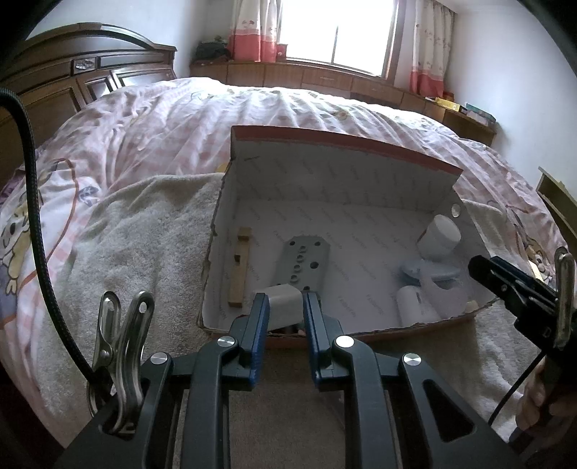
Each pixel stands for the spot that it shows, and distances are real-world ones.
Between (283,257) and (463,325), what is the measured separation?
21.1cm

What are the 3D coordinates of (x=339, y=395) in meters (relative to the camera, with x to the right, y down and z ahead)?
(0.038, 0.115, 0.135)

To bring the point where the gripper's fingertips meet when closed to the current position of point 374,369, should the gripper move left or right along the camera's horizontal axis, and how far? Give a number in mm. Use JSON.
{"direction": "right", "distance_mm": 28}

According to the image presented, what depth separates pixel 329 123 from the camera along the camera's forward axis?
1.357 ft

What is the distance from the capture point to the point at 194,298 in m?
0.170

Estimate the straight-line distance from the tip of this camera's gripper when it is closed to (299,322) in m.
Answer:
0.017

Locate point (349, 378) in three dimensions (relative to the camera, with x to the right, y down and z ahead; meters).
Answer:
(0.020, 0.045, 0.062)

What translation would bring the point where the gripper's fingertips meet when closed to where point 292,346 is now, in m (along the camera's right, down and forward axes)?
(0.003, 0.037, 0.011)

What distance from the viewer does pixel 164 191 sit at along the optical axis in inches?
9.51

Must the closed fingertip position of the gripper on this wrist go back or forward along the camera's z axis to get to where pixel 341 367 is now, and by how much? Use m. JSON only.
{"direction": "back", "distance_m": 0.061}

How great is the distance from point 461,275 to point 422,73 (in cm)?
296.3

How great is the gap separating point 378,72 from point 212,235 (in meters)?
3.128

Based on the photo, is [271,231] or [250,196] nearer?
[271,231]

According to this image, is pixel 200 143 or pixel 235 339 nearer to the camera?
pixel 235 339

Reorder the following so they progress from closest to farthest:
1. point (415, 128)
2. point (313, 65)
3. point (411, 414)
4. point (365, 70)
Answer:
point (411, 414) → point (415, 128) → point (313, 65) → point (365, 70)

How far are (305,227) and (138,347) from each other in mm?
191

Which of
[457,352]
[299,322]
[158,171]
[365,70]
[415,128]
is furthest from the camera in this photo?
[365,70]

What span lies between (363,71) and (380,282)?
2.958 metres

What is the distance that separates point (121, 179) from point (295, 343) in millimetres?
359

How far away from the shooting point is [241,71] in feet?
5.577

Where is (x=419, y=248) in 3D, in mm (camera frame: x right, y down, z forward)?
(152, 6, 227)

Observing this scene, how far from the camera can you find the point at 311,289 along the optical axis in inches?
6.54

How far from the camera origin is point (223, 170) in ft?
0.996

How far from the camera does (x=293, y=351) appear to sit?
15.4cm

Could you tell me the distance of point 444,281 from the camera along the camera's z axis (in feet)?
0.578

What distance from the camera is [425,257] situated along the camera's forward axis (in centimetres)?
22.0

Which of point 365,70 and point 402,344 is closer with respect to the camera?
point 402,344
